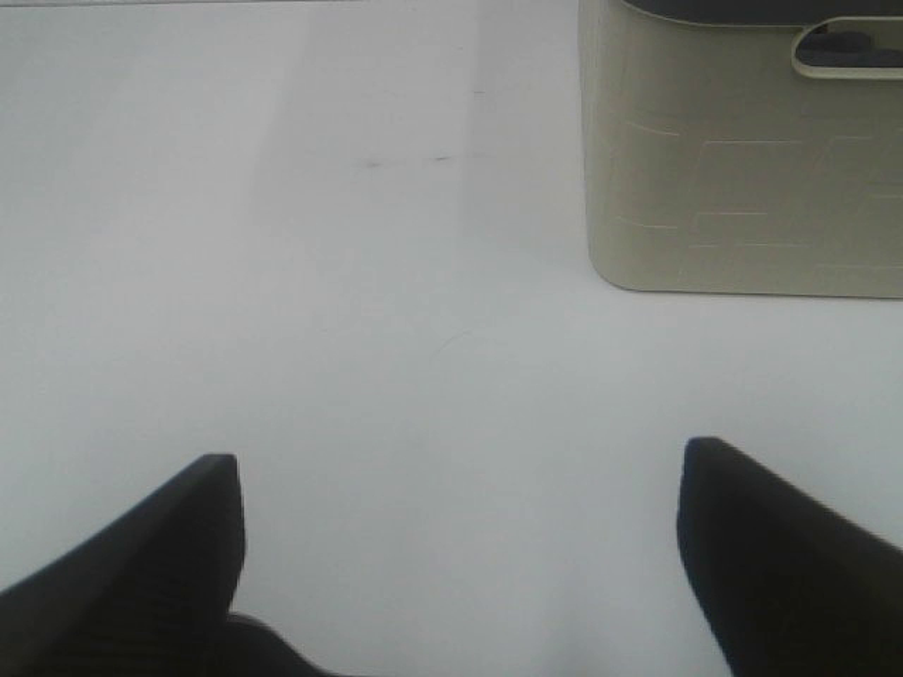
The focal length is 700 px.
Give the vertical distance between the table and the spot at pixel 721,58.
17.5 cm.

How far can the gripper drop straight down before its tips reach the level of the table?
24.0 cm.

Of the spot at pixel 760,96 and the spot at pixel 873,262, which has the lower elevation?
The spot at pixel 873,262.

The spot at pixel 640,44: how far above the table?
17.7 cm.

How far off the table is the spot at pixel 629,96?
14.7 cm.

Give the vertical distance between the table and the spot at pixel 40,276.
0.0 cm.

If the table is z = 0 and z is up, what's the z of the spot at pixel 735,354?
0.0 cm.

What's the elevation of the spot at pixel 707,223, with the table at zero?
6.9 cm.

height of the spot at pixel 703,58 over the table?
17.5 cm.

